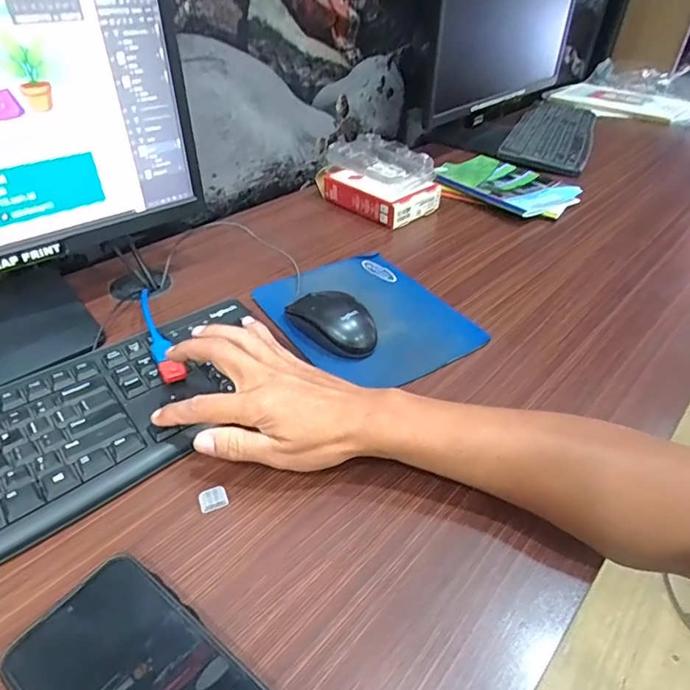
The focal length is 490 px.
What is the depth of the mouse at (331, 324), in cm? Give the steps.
Endpoints: (302, 296), (373, 352)
Real span ≈ 9.0 cm
Apparent span = √((373 - 302)² + (352 - 296)²) = 90 px
Distance = focal length · real span / apparent span = 490 · 9.0 / 90 = 49.0 cm
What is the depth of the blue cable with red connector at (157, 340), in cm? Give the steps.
Endpoints: (141, 291), (182, 380)
Real span ≈ 9.1 cm
Apparent span = √((182 - 141)² + (380 - 291)²) = 98 px
Distance = focal length · real span / apparent span = 490 · 9.1 / 98 = 45.5 cm
